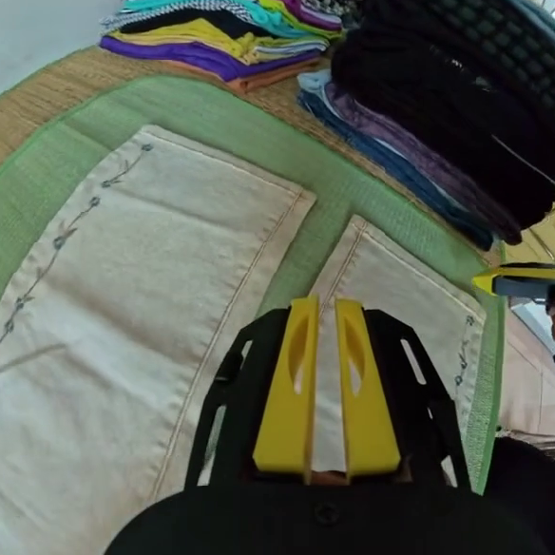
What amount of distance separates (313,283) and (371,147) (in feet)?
1.00

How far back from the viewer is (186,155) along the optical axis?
0.33 meters

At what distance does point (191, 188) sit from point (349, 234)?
199 mm

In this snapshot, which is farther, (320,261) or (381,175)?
(381,175)

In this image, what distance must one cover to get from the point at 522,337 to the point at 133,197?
8.138ft

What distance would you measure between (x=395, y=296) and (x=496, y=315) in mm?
218

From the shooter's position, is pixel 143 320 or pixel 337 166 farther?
pixel 337 166

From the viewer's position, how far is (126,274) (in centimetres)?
23.9

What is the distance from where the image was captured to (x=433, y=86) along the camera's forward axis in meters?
0.30

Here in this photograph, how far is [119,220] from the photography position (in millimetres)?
263

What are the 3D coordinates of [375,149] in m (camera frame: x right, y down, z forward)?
(0.163, -0.230, 0.426)

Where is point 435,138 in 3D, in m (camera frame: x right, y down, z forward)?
(0.242, -0.236, 0.356)

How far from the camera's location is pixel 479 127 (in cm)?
30.2

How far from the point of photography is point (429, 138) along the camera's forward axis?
36.2 centimetres

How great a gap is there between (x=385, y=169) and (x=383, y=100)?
12.4 centimetres

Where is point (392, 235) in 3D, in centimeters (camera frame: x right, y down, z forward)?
(16.0, -6.3, 35.4)

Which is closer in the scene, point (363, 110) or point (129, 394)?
point (129, 394)

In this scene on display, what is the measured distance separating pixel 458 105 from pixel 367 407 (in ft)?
1.48

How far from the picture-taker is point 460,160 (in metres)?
0.36

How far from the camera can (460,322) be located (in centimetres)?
30.0

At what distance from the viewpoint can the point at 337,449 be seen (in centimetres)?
19.4
